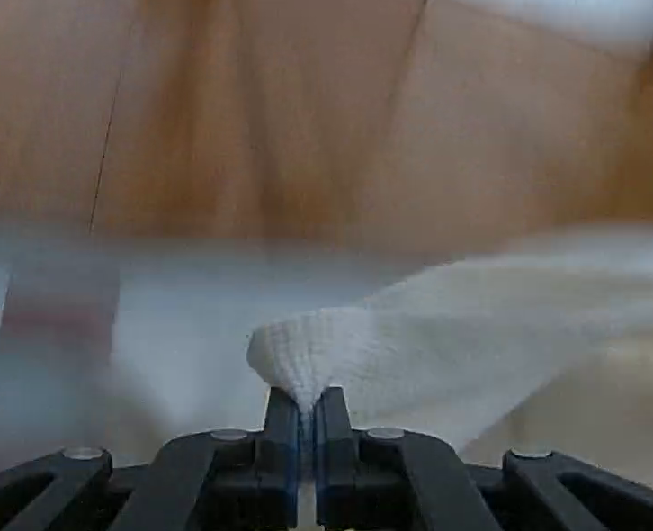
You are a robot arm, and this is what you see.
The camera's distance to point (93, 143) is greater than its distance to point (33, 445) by 21.7 cm.
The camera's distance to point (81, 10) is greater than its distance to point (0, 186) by 26.8 cm.
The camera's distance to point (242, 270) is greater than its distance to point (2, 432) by 14.5 cm.
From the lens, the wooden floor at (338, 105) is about 70.4 cm away.
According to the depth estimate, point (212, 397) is 35.9 cm from the camera.
